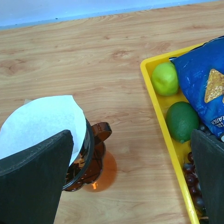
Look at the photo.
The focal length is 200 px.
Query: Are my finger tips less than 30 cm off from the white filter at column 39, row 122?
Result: yes
